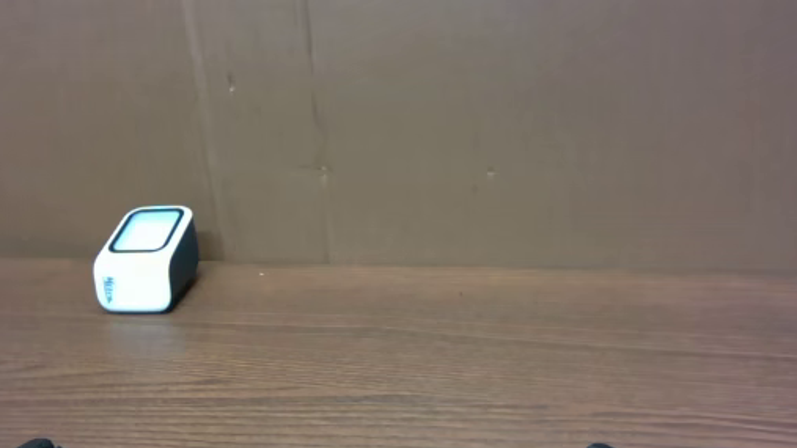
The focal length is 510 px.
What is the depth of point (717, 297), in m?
0.505
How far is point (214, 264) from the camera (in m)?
0.686
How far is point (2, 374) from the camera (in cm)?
47.6
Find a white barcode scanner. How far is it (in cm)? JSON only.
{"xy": [150, 257], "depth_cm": 55.2}
